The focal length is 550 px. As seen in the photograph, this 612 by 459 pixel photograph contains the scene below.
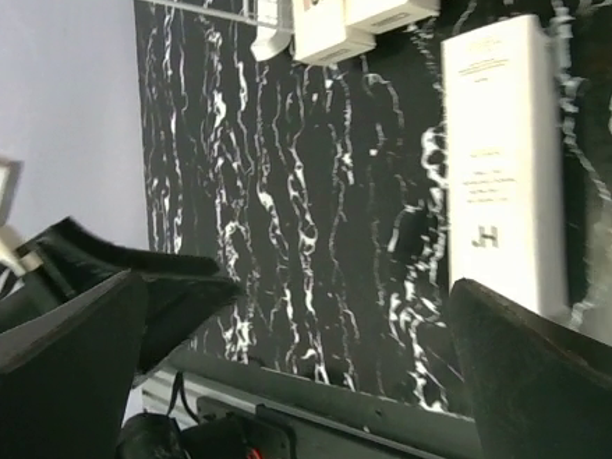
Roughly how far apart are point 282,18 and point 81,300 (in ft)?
1.402

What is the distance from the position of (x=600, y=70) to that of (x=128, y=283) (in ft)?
0.905

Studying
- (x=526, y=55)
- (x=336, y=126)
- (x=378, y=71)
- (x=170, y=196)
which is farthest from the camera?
(x=170, y=196)

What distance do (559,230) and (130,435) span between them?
16.90 inches

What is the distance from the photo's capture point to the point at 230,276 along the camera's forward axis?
62.0 cm

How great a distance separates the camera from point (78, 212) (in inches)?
31.77

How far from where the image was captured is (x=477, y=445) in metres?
0.382

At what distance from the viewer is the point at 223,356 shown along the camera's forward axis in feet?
2.108

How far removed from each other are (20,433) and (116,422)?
0.148 ft

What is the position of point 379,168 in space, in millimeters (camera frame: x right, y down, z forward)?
(58, -48, 429)

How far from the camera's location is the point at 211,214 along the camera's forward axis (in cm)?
65.0

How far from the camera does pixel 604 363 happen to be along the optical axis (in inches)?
3.41

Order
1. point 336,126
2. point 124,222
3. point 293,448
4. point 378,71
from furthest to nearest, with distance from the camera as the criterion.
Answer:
1. point 124,222
2. point 293,448
3. point 336,126
4. point 378,71

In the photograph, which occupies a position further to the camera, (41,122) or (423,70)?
(41,122)

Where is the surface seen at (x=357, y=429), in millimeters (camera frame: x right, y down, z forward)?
(46, 178, 489)

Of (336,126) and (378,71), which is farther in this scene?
(336,126)

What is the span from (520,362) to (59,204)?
2.623ft

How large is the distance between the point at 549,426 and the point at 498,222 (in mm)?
230

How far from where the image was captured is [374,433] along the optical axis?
18.66 inches

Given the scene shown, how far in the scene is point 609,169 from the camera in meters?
0.294

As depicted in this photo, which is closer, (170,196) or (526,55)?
(526,55)

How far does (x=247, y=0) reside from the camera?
1.858ft

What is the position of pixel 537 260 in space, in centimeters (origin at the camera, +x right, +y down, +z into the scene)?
(12.4, 1.6, 29.4)
